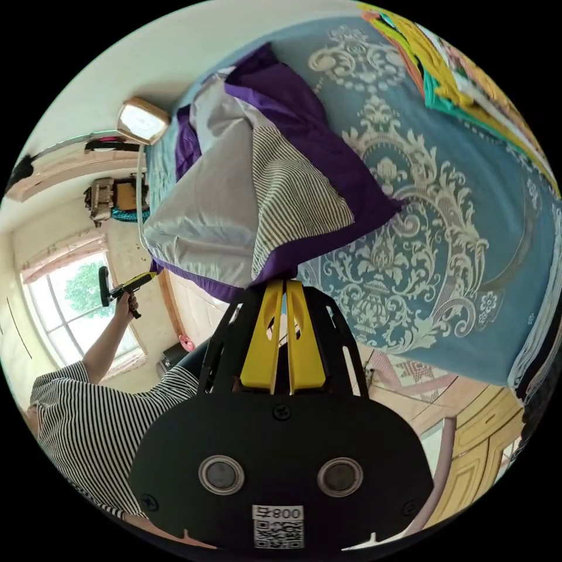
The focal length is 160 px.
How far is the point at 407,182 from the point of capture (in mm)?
159

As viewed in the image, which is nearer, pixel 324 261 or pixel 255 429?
pixel 255 429

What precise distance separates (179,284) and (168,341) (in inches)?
66.15

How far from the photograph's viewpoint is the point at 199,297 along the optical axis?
6.048ft

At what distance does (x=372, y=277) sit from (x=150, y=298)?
3.431m

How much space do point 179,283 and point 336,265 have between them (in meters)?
2.502

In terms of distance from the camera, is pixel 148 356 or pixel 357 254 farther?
pixel 148 356

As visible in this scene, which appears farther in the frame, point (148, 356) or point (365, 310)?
point (148, 356)

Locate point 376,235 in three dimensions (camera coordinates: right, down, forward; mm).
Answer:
(143, -73, 212)

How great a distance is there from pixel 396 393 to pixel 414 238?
3.447 feet

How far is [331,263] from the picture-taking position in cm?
26.9

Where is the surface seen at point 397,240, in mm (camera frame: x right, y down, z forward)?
(169, -64, 195)

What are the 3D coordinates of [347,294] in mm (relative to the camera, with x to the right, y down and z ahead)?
(115, 16, 264)

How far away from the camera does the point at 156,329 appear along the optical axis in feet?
8.795

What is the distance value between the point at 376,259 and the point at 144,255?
3.219 meters

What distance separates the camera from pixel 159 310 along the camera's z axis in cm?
269.6

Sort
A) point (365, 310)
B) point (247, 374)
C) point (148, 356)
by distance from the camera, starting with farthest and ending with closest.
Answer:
point (148, 356) → point (365, 310) → point (247, 374)

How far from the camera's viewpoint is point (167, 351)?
2.863 m

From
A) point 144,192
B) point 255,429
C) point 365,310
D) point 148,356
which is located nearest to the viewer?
point 255,429

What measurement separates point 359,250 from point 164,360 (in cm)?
395.0

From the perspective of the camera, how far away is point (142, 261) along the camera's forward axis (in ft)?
7.301

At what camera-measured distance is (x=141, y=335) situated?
2442 mm

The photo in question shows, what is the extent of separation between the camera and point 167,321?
2869 millimetres
